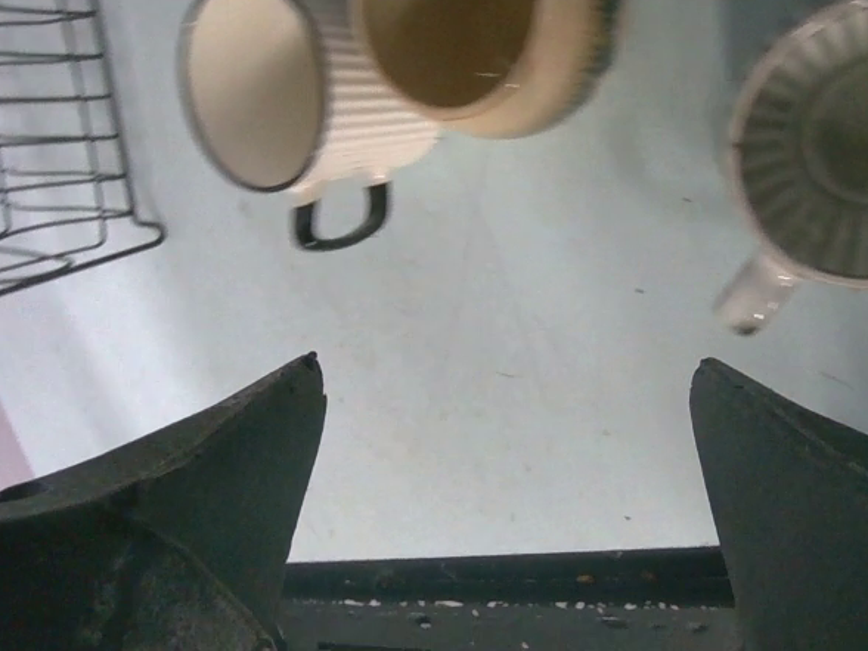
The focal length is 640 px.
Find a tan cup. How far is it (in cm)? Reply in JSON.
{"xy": [483, 16], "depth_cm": 30.3}
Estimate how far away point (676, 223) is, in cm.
29.8
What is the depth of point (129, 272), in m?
0.518
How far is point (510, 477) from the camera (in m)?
0.387
